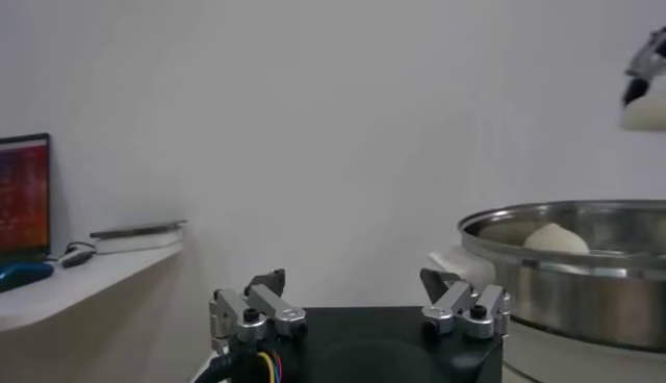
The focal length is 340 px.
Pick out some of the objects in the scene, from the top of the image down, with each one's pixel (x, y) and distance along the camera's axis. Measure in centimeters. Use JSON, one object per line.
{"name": "laptop", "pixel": [24, 160], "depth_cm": 64.1}
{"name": "black tablet", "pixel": [161, 227], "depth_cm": 60.7}
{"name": "white box", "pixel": [138, 243], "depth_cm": 60.2}
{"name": "stainless steel pot", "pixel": [614, 295], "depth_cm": 25.8}

